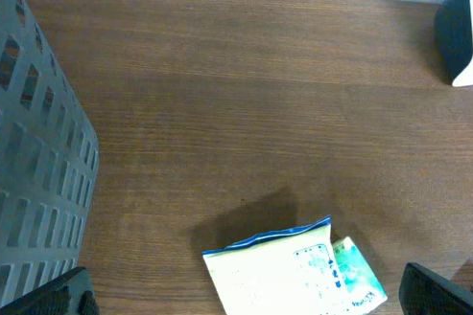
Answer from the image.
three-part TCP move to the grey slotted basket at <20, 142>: Left by 138 mm; up by 7 mm; forward by 105 mm
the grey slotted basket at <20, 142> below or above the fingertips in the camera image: Above
